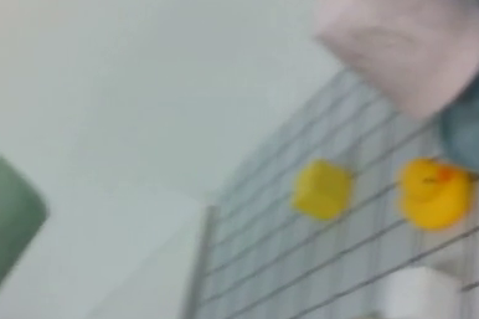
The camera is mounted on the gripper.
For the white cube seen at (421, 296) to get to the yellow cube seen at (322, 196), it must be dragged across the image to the left.
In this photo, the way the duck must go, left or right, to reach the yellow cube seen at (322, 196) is left.
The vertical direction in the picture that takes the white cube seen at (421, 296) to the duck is up.
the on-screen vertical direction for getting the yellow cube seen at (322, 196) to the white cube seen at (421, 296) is down
